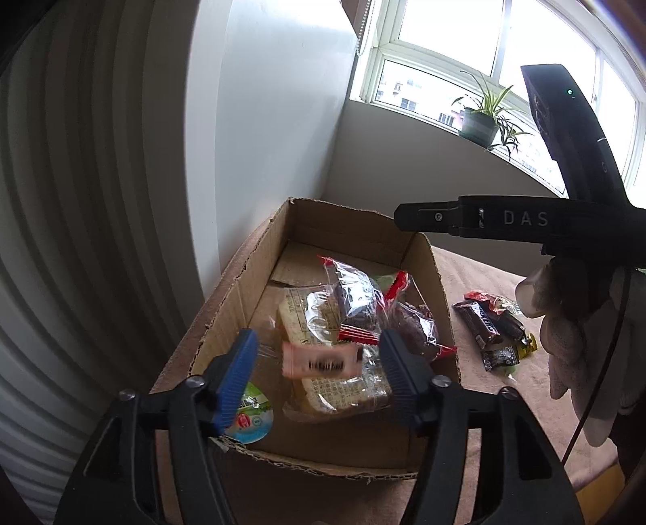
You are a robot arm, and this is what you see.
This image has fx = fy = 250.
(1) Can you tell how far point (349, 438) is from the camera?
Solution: 15.2cm
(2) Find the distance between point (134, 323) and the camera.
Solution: 25.9cm
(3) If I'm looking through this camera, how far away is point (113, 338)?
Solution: 22.7cm
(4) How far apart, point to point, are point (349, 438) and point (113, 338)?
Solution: 29.6cm
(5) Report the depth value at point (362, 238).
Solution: 30.0cm
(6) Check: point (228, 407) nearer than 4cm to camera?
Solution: No
